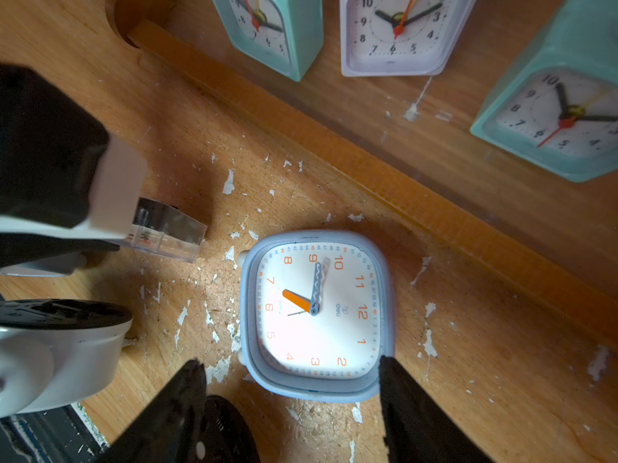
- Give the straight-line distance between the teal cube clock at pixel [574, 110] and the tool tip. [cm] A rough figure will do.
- 15 cm.
